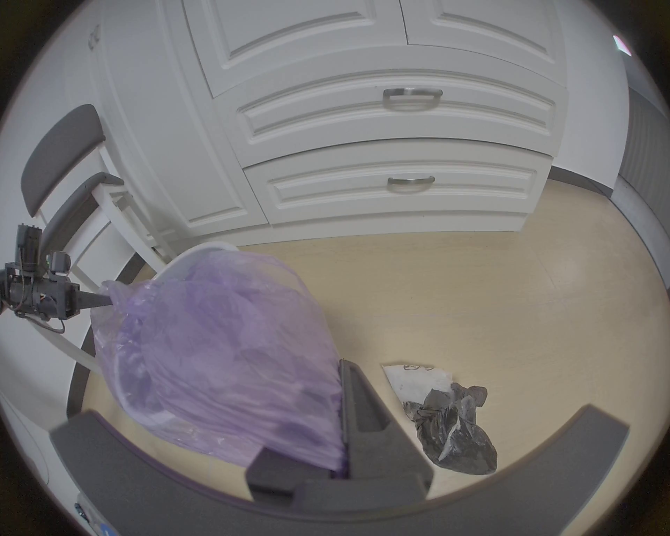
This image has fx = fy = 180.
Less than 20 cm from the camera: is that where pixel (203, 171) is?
Nope
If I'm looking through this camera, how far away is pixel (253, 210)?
About 48.7 cm
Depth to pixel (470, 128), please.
About 25.1 cm
